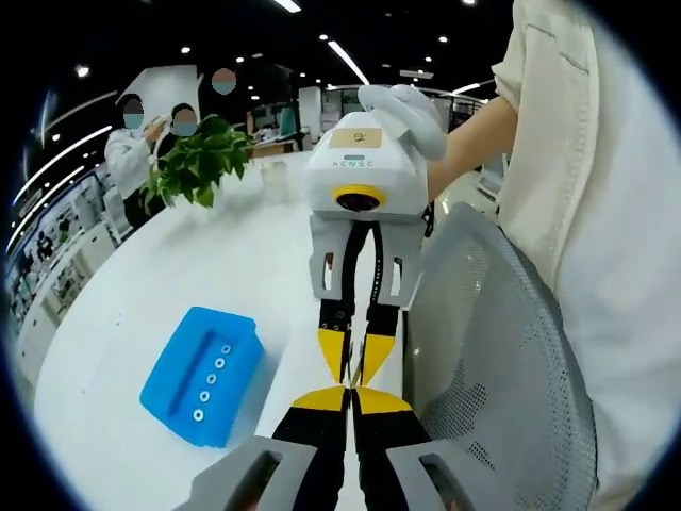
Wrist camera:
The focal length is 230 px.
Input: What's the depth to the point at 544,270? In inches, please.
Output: It's about 5.6 inches away.
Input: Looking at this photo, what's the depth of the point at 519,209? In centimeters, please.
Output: Estimated at 17.2 centimeters.
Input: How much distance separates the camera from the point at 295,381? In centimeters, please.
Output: That's 24.3 centimeters.
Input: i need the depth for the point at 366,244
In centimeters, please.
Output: Close to 46.1 centimeters.
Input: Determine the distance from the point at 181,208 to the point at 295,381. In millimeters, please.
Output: They're about 1017 millimeters apart.
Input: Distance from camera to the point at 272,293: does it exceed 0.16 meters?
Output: Yep.
